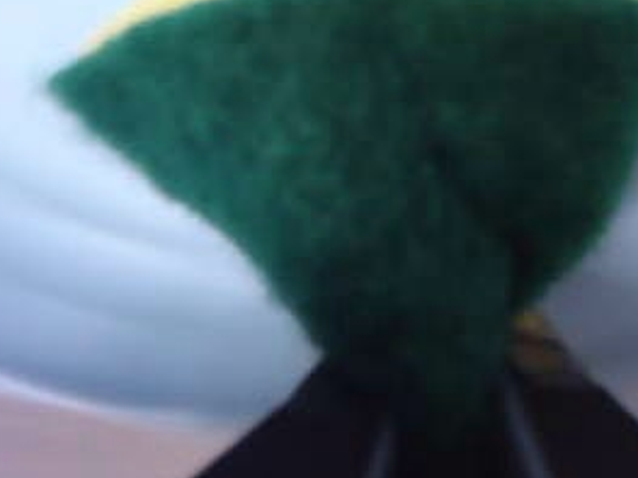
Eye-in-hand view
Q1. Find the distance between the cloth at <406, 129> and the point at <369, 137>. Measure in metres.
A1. I'd say 0.005 m.

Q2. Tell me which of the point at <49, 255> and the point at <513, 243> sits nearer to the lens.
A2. The point at <513, 243> is nearer the lens.

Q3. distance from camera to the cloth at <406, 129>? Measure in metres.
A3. Roughly 0.115 m from the viewpoint.

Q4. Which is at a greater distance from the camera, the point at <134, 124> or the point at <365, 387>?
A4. I'd go with the point at <134, 124>.

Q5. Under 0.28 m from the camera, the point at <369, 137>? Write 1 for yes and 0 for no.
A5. 1

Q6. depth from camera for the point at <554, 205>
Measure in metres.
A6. Estimated at 0.119 m.

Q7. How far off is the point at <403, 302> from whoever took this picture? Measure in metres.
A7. Estimated at 0.107 m.

